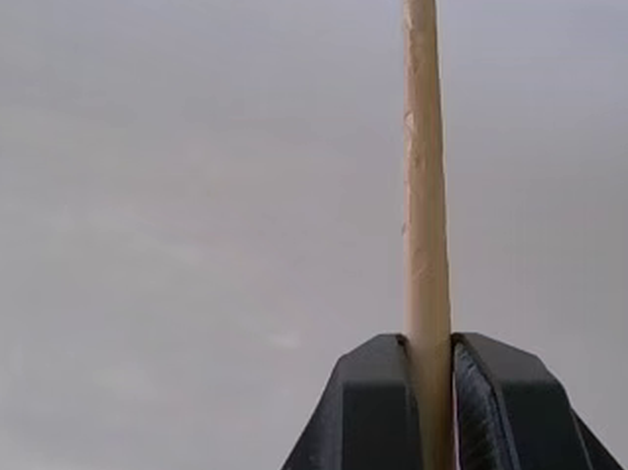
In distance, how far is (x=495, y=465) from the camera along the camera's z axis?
6.9 cm

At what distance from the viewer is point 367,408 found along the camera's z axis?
0.236ft

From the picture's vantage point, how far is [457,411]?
88 mm

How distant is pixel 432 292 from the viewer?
99mm

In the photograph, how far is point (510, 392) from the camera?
7.4 cm

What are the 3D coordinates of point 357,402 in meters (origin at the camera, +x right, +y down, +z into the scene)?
(0.004, 0.016, 0.073)

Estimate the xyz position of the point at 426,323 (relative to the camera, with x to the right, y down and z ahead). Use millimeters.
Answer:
(14, 11, 97)

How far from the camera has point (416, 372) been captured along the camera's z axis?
0.305ft

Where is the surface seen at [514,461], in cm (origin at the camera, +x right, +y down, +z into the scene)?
(1.8, 2.0, 6.7)

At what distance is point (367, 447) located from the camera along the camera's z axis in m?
0.067

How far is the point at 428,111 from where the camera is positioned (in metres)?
0.112

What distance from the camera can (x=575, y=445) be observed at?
0.224 ft
